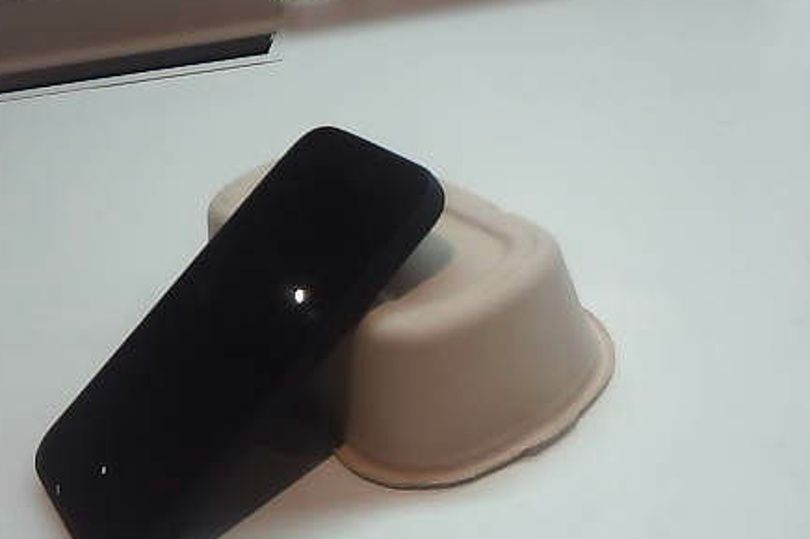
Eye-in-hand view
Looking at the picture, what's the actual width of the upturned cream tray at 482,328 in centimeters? Approximately 7.7cm
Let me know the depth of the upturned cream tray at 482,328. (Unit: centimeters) Approximately 27.1cm
